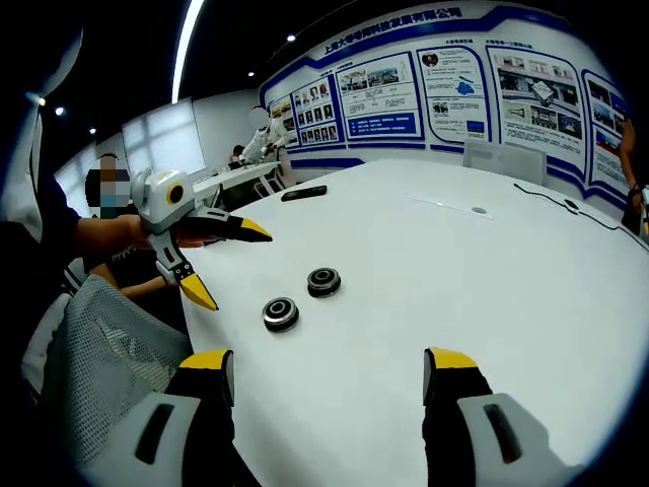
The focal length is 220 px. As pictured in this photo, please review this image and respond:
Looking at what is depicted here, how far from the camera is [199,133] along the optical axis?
3.119 metres

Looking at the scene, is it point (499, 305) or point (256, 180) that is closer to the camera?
point (499, 305)

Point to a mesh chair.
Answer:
(96, 355)

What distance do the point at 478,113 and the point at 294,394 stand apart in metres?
2.268

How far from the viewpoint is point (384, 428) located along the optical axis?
0.404 feet

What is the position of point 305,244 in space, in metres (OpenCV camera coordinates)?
(-0.044, -0.014, 0.411)

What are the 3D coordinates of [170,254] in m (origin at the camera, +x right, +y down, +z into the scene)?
(-0.187, 0.003, 0.205)

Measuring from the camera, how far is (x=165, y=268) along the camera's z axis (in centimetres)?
19.4

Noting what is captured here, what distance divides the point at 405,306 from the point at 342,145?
291.9 cm

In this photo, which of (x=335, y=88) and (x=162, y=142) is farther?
(x=162, y=142)

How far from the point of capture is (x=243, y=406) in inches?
6.02

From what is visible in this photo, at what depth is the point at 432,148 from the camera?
6.179 ft

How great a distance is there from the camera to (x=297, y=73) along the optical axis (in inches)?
98.31

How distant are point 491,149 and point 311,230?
0.951m

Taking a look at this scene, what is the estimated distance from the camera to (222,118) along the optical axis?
10.758 feet

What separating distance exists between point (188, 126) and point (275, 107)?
1744 millimetres

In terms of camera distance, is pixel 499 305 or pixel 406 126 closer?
pixel 499 305

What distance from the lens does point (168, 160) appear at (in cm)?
292.2
